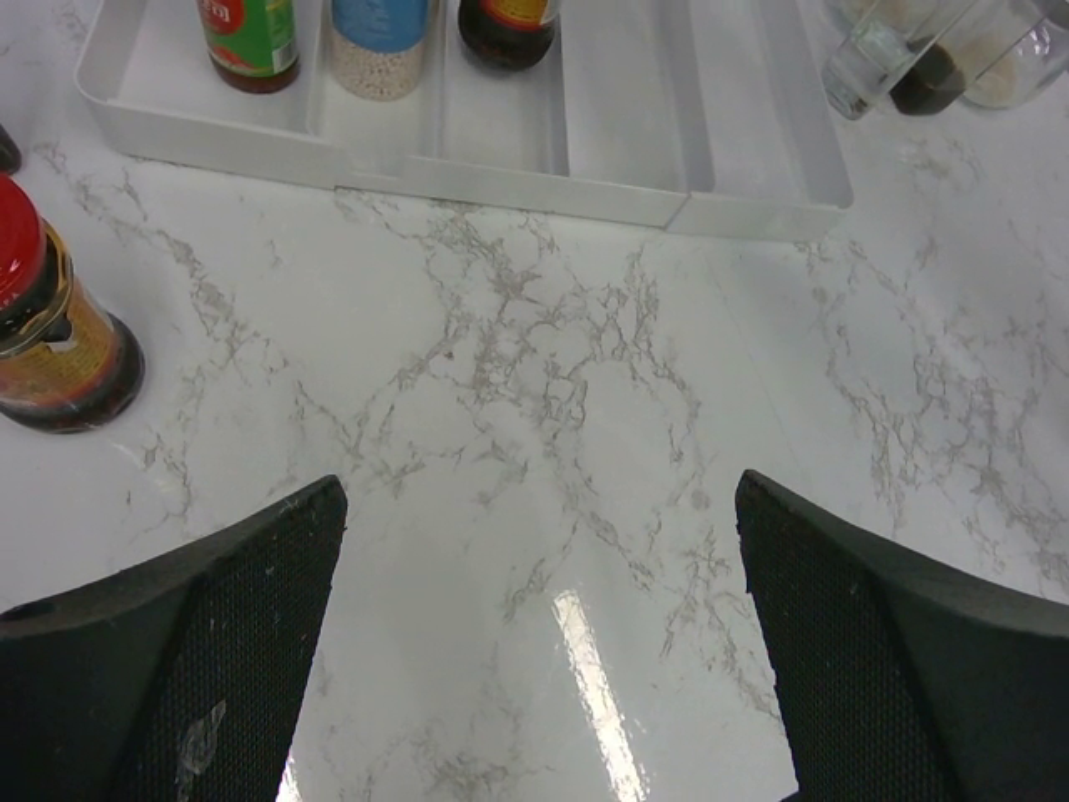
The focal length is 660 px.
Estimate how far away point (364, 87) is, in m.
0.424
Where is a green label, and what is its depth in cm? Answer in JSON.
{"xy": [251, 32], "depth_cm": 37.2}
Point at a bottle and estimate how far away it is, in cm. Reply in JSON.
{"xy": [510, 34], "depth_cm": 43.1}
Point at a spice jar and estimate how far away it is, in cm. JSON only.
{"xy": [72, 360], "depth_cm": 27.2}
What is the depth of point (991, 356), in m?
0.509
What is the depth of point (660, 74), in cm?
51.0
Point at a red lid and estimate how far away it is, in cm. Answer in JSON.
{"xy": [20, 221], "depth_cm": 22.2}
